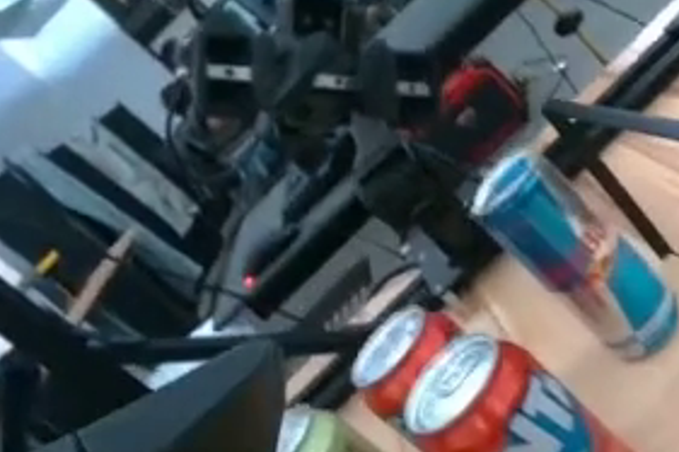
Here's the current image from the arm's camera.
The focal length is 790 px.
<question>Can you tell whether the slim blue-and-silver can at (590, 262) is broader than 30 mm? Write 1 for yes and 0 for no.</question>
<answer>1</answer>
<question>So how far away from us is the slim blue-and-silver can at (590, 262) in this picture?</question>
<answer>about 434 mm</answer>
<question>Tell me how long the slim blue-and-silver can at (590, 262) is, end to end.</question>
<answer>about 141 mm</answer>
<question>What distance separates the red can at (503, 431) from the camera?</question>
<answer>about 321 mm</answer>
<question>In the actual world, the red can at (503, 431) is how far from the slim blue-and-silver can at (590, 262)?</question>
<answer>about 141 mm</answer>
